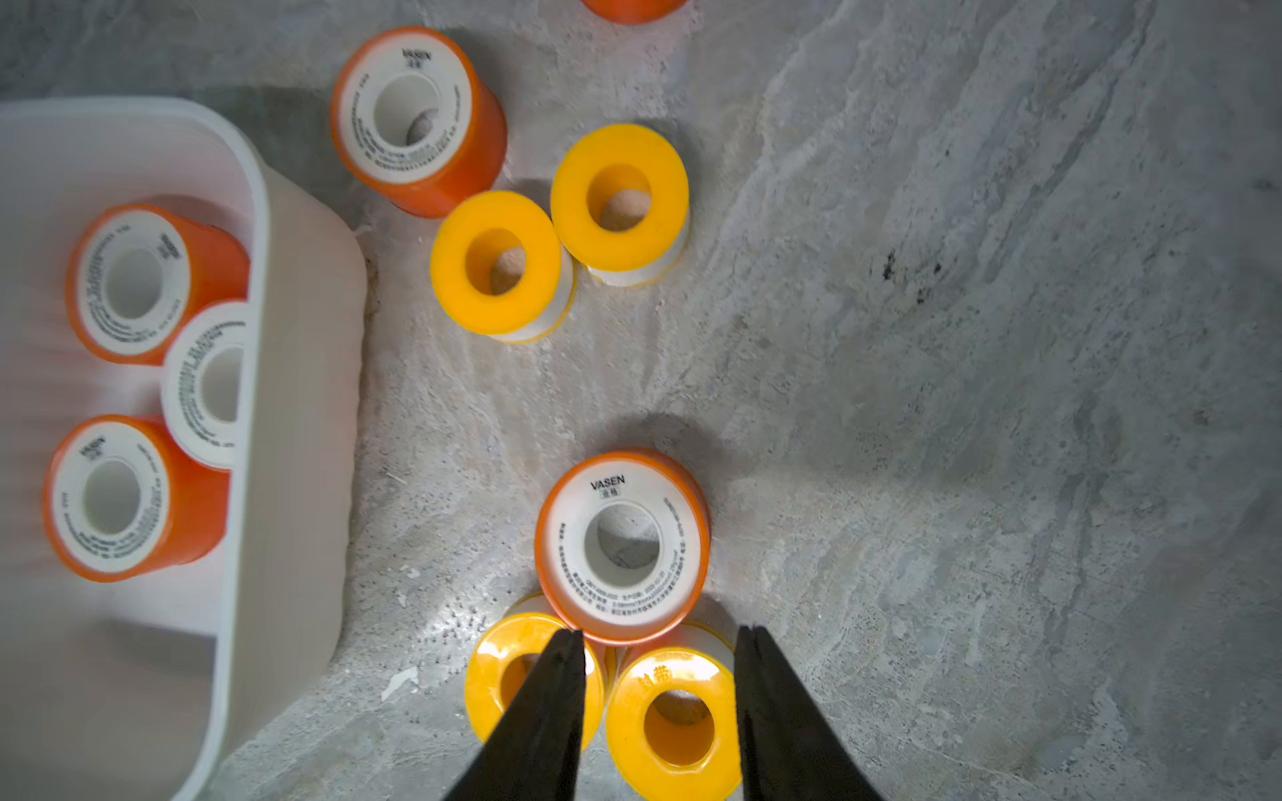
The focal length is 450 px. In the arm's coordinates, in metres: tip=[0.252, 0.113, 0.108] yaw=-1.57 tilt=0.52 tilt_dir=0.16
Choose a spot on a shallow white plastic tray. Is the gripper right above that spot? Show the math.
Shallow white plastic tray: pixel (149, 669)
Spot straight below the gripper: (671, 549)
Gap right in the picture ≈ -0.252 m
Gap up in the picture ≈ -0.067 m
Picture right, in the arm's axes = (cos(yaw), sin(yaw)) = (cos(-1.57), sin(-1.57)) = (0.001, -1.000)
Picture up, in the arm's axes = (-sin(yaw), cos(yaw)) = (1.000, 0.001)
Move = gap right * picture right + gap up * picture up = -0.252 * (0.001, -1.000) + (-0.067) * (1.000, 0.001) = (-0.067, 0.252) m
New position = tip + move = (0.252, 0.113) + (-0.067, 0.252) = (0.185, 0.365) m
Length of the move = sqrt((-0.067)^2 + 0.252^2) = 0.261 m
Lined up (within 0.02 m)? 0.261 >= 0.02, so no
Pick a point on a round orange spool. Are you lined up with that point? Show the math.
Round orange spool: pixel (416, 115)
Spot straight below the gripper: (671, 549)
Gap right in the picture ≈ -0.125 m
Gap up in the picture ≈ 0.182 m
Picture right, in the arm's axes = (cos(yaw), sin(yaw)) = (cos(-1.57), sin(-1.57)) = (0.001, -1.000)
Picture up, in the arm's axes = (-sin(yaw), cos(yaw)) = (1.000, 0.001)
Move = gap right * picture right + gap up * picture up = -0.125 * (0.001, -1.000) + 0.182 * (1.000, 0.001) = (0.182, 0.125) m
New position = tip + move = (0.252, 0.113) + (0.182, 0.125) = (0.434, 0.238) m
Length of the move = sqrt(0.182^2 + 0.125^2) = 0.221 m
Lined up (within 0.02 m)? 0.221 >= 0.02, so no
